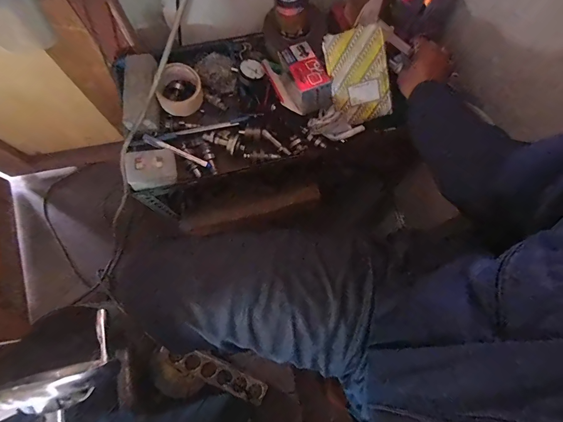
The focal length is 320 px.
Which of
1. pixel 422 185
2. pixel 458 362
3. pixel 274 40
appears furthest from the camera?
pixel 422 185

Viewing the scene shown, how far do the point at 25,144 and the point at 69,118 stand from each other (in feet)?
0.666

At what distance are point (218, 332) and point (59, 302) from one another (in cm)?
94.4

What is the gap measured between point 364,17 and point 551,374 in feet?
2.045

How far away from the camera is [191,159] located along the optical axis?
0.633 m

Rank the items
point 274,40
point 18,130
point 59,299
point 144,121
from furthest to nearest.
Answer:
point 59,299
point 18,130
point 274,40
point 144,121

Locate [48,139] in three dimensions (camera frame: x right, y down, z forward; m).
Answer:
(-0.755, -0.231, 1.028)

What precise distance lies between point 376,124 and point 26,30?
31.31 inches

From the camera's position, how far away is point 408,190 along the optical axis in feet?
2.573

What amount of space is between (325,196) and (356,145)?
14.8cm

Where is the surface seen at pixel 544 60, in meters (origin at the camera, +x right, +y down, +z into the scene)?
(0.417, -0.240, 0.502)

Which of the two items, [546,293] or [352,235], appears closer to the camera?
[546,293]

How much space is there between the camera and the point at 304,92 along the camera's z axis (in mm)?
595

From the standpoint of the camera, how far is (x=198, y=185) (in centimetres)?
80.3

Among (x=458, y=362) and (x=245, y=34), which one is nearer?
(x=458, y=362)

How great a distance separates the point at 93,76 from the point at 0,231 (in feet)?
2.241

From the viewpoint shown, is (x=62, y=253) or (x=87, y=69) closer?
(x=87, y=69)

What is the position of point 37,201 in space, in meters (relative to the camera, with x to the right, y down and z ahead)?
(-0.919, -0.035, 1.191)

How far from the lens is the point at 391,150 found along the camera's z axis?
76.0cm

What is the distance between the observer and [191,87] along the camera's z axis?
690 millimetres

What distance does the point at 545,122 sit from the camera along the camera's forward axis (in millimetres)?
519

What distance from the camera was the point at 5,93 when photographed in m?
0.806

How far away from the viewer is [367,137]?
2.500 feet
